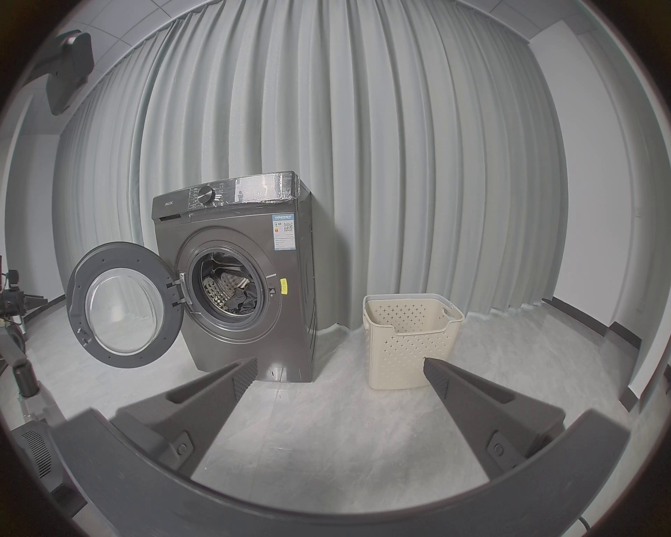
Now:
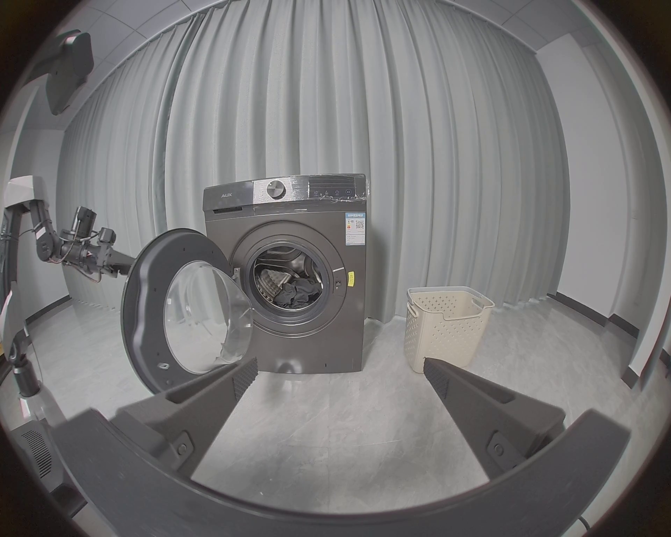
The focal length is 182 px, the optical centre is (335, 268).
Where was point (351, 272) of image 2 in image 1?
[283, 278]
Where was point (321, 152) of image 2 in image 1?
[280, 152]
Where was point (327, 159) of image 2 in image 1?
[287, 158]
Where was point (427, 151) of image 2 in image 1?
[394, 143]
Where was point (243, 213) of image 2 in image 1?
[182, 220]
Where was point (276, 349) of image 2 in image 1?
[225, 355]
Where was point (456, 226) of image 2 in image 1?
[431, 225]
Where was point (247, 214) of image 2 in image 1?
[185, 221]
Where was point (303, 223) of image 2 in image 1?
[233, 228]
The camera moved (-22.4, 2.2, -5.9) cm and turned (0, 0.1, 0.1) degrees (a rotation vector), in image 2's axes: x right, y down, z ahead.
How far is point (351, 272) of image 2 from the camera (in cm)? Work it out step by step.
Match in image 1: (283, 278)
Lens distortion: small
Corrected for the turn = (283, 278) rotated by (0, -0.1, -0.1) degrees = (283, 278)
Shift in x = 283 − 351 = -68 px
Pixels from centre = 283 − 335 = -52 px
Depth = (focal length × move right − pixels from centre × move ahead) / shift = (182 × (-22.4) − (-52) × (-5.9)) / (-68) = (-4076.8 − 306.8) / (-68) = -4383.6 / (-68) = 64.5 cm
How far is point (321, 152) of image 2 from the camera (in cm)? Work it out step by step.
Match in image 1: (280, 152)
Lens distortion: too large to triangulate
Depth ≈ 90.7 cm
